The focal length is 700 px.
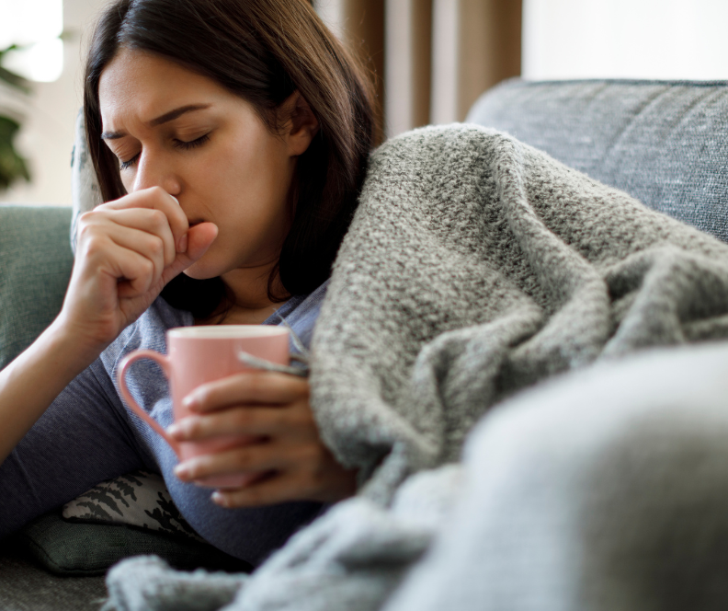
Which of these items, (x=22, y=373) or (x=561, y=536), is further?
(x=22, y=373)

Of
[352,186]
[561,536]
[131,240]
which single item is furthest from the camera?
[352,186]

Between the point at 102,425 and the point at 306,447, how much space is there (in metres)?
0.43

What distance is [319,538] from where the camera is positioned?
435mm

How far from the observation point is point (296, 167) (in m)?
0.89

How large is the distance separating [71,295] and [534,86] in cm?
83

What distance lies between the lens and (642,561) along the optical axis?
300 mm

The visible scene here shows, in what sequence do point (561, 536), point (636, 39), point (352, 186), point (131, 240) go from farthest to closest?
1. point (636, 39)
2. point (352, 186)
3. point (131, 240)
4. point (561, 536)

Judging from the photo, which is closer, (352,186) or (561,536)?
(561,536)

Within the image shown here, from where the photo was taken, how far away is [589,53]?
1.67 meters

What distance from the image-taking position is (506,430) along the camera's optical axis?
0.34 m

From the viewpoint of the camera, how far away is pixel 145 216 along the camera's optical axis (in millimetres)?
681

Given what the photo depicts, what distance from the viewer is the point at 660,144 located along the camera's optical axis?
0.88m

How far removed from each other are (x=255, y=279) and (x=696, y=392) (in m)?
0.65

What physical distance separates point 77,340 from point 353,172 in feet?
1.23

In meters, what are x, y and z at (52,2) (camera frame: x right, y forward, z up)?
(-1.23, 2.77, 1.20)

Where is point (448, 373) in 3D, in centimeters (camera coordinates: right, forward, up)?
(7, 56, -5)

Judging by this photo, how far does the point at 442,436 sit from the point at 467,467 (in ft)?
0.47

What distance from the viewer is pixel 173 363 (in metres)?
0.52

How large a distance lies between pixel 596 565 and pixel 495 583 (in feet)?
0.14

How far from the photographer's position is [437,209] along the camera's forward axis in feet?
2.39

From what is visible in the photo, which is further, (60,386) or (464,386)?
(60,386)

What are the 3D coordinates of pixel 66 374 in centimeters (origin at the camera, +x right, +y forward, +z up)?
(-30, 71, -7)
